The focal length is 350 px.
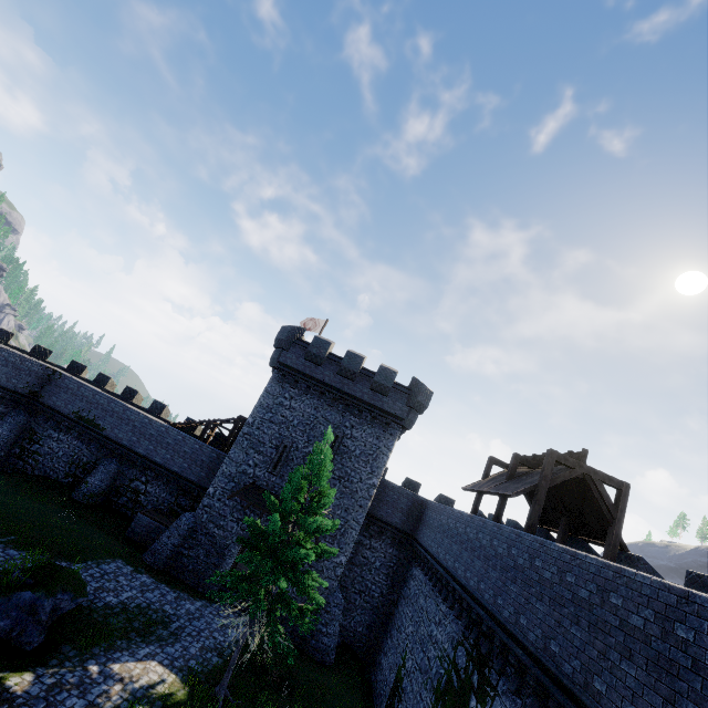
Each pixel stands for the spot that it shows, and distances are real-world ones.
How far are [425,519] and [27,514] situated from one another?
22.9m

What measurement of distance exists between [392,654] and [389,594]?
3.98 metres

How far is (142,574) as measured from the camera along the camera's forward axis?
62.5 feet

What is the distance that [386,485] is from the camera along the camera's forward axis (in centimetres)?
2533

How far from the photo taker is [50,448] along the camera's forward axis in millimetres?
26781

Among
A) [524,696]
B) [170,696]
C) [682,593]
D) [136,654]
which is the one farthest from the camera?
[136,654]

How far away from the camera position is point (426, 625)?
55.1ft

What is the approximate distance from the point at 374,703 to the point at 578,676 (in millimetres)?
17421

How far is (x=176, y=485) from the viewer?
85.8 ft

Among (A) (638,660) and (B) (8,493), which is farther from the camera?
(B) (8,493)

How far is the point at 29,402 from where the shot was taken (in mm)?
27406

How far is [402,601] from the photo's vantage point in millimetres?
22016

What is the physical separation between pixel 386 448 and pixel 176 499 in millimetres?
15891

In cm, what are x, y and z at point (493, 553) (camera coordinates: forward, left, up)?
(1248, -494, -704)

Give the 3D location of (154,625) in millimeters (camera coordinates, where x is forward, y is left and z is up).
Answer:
(16000, 9025, -12275)

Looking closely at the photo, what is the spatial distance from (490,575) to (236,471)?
1660 centimetres

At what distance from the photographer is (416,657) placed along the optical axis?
16297mm

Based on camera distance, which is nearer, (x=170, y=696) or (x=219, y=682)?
(x=170, y=696)

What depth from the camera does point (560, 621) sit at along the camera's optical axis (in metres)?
8.18

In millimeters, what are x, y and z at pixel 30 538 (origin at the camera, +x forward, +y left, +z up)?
(17281, 15796, -8992)

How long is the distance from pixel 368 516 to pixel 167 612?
1269cm

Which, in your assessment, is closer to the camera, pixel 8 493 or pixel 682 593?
pixel 682 593

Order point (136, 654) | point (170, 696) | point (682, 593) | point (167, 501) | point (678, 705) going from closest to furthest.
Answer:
point (678, 705) → point (682, 593) → point (170, 696) → point (136, 654) → point (167, 501)
